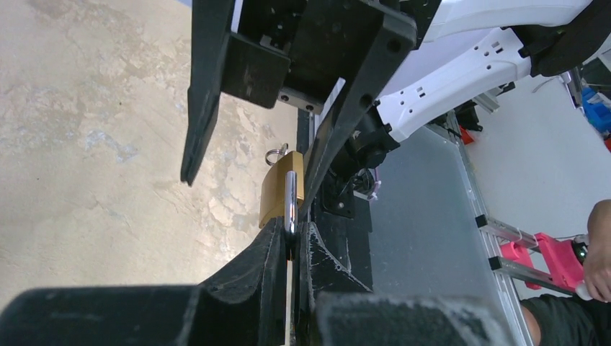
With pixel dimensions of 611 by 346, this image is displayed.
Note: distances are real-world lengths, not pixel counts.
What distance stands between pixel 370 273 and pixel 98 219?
0.393 meters

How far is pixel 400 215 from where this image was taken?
637mm

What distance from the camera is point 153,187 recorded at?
0.385 m

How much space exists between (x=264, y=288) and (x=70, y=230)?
33.8cm

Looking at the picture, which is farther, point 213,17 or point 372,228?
point 372,228

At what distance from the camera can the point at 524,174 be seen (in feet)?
7.558

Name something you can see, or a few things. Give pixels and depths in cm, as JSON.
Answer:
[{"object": "shackle", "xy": [290, 205], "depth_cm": 14.9}]

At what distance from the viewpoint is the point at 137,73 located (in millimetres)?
451

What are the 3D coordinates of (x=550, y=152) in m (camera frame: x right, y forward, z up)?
(1.738, 2.215, 0.157)

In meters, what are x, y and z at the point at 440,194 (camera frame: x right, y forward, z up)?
(0.329, 0.779, -0.050)

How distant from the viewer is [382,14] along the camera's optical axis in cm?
16.0

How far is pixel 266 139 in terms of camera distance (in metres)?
0.536

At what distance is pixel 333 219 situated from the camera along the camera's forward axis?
0.526 m

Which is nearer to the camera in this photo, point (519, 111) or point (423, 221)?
point (423, 221)

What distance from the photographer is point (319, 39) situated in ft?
0.586

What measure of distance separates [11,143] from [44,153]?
28mm

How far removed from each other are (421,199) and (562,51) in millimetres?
414
